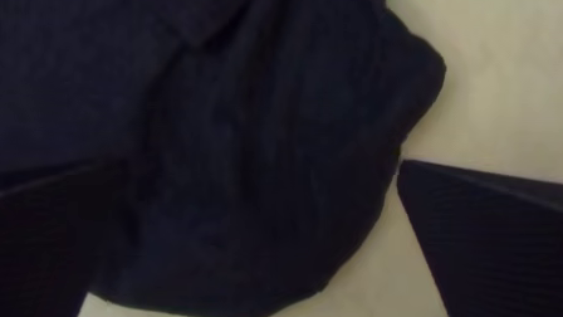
The depth of the spot at pixel (344, 196) is 19.2 cm.
Measured from the camera, the spot at pixel (166, 133) sits behind the spot at pixel (463, 310) by 10.9 cm.
The straight-line distance between the spot at pixel (361, 1) and the spot at pixel (174, 227) is 14.0 cm.
Along the camera's viewing axis, the spot at pixel (174, 227) is 18.5 cm out.
The range from the camera to the spot at pixel (347, 183) is 19.3 cm.
